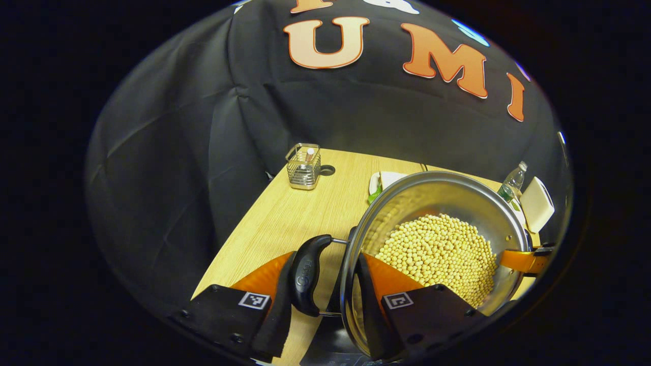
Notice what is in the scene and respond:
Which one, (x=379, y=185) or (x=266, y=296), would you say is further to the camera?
(x=379, y=185)

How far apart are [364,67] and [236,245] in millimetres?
608

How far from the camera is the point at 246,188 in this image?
2.163ft

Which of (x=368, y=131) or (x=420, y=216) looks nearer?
(x=420, y=216)

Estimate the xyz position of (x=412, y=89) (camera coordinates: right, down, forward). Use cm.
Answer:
(25.2, -31.3, 33.8)

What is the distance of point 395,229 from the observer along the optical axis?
19.9cm

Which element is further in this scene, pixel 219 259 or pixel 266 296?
pixel 219 259

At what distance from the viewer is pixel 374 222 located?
167 mm

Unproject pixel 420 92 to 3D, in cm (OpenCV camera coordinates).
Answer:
(27.7, -30.4, 33.4)

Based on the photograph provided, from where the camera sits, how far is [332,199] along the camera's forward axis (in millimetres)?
415

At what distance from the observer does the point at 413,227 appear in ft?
0.633

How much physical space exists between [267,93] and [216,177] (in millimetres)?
412

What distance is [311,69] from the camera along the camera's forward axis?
0.379 metres

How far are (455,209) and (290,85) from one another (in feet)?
1.926

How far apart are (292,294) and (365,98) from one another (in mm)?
522

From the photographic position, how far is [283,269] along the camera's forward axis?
4.14 inches

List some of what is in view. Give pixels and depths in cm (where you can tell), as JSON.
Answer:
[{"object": "wire basket", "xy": [303, 166]}, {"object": "steel pot", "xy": [407, 203], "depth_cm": 18.7}]

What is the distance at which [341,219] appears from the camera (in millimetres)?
362
